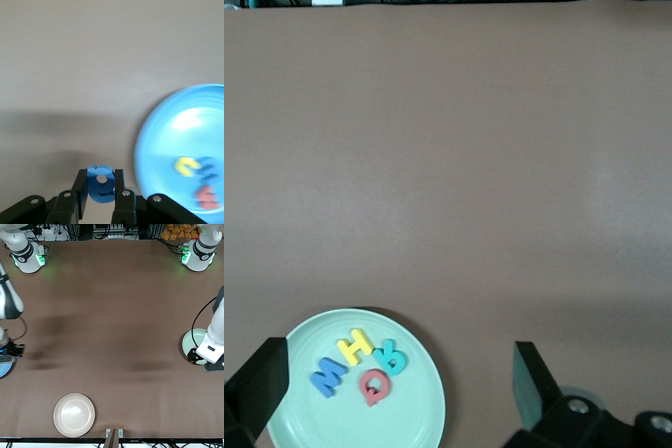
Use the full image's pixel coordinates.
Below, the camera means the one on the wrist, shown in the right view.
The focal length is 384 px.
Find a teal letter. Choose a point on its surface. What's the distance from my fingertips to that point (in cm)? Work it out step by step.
Where the fingertips would meet: pixel (401, 360), depth ≈ 16.4 cm
Teal letter: pixel (390, 355), depth ≈ 41.6 cm
Forward = object depth − fingertip depth = 41.6 − 16.4 = 25.2 cm
Right of the fingertips ≈ -2.8 cm
Down from the fingertips ≈ 9.1 cm
Straight-line distance = √(forward² + right² + down²) = √(25.2² + (-2.8)² + 9.1²) = 26.9 cm
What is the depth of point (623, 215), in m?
0.400
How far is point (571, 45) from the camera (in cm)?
41.5
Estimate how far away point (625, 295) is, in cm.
39.6
